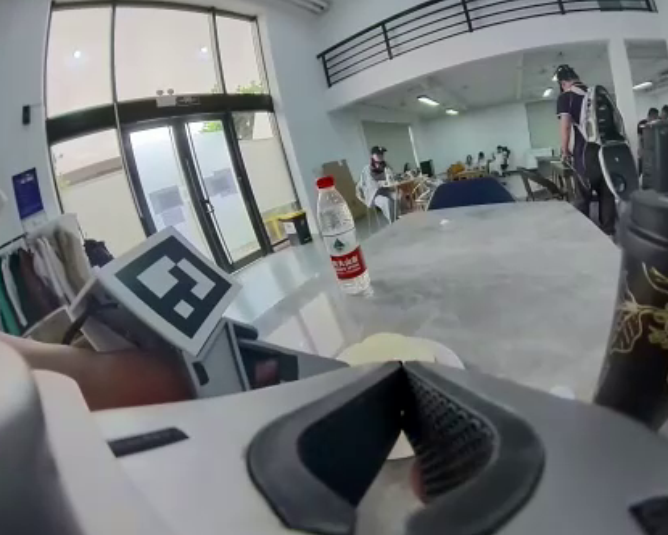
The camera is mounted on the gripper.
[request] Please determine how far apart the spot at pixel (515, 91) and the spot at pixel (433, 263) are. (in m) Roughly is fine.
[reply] 5.4 metres
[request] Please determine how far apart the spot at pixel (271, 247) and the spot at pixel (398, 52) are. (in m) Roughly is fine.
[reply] 3.9 metres
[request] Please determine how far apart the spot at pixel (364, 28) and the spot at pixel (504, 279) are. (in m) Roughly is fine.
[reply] 5.0 metres
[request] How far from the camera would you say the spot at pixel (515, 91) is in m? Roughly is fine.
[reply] 3.1 metres
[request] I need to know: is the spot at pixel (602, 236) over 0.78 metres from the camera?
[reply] No
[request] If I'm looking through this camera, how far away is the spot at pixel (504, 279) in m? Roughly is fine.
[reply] 0.3 metres
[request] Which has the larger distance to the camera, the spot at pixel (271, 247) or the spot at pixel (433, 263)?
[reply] The spot at pixel (271, 247)
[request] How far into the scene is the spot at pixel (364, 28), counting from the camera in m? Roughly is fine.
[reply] 3.1 metres
